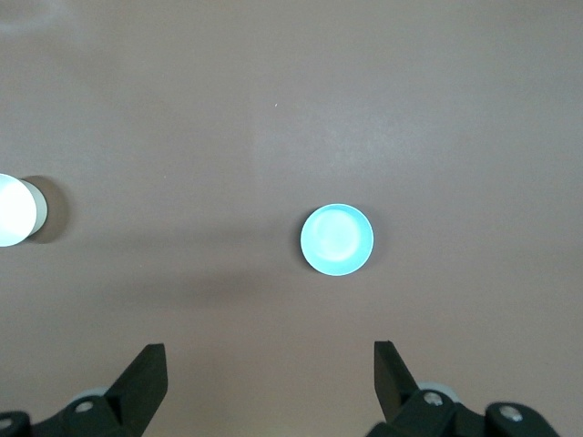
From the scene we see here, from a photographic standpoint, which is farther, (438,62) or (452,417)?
(438,62)

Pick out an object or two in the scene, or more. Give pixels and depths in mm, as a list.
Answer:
- blue bowl (337, 240): 609 mm

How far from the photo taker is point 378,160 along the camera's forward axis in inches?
23.74

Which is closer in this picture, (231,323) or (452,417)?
(452,417)

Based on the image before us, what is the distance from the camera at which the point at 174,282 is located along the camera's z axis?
24.72 inches

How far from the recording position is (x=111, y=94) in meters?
0.59

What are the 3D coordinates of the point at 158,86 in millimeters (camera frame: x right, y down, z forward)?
(-228, -224, 589)

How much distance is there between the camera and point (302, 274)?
626 millimetres

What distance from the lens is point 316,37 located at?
22.79 inches

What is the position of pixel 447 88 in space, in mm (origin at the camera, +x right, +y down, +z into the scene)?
(259, -221, 588)

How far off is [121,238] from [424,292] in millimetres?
547

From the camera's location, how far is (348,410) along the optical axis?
655 mm

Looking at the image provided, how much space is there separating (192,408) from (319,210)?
0.44 meters

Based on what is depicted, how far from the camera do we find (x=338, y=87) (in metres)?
0.59

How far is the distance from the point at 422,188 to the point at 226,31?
42.2 cm

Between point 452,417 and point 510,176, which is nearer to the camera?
point 452,417

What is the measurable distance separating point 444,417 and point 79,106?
68.6 cm

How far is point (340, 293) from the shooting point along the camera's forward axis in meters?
0.63
